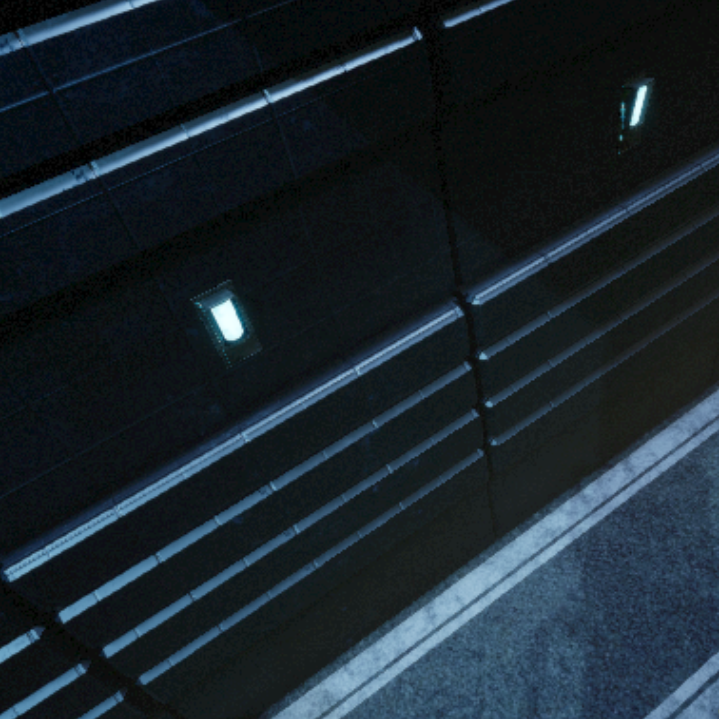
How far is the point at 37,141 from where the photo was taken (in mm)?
4494

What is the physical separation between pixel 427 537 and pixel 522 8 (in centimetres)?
767

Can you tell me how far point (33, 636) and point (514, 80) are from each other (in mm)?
7876

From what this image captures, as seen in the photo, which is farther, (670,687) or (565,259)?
(670,687)

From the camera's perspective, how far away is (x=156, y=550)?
23.3 ft

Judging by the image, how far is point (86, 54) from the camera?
4.39 m

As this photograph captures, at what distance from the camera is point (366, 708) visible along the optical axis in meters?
9.91

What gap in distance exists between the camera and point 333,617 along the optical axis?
9888 millimetres

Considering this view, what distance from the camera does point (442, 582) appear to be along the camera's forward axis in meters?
11.2

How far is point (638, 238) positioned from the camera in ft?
28.5

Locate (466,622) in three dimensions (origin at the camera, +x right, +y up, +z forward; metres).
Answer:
(1.93, -4.68, 10.55)

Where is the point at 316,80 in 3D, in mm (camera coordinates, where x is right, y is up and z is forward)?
(-345, 2363, 5292)

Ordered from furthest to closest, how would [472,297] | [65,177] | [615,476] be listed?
[615,476], [472,297], [65,177]

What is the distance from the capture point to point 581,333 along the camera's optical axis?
9129 mm

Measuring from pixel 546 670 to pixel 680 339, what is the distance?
20.4 feet

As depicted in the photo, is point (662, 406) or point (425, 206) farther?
point (662, 406)

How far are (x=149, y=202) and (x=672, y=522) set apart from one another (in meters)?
10.5

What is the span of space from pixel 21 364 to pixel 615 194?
24.3 feet

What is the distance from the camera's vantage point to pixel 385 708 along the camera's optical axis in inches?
387

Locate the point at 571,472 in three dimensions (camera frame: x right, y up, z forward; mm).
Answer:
(4191, -2232, 11685)

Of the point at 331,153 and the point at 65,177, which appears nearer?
the point at 65,177

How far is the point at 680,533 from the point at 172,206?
1033cm

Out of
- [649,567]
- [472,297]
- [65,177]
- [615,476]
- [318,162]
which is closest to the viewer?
[65,177]
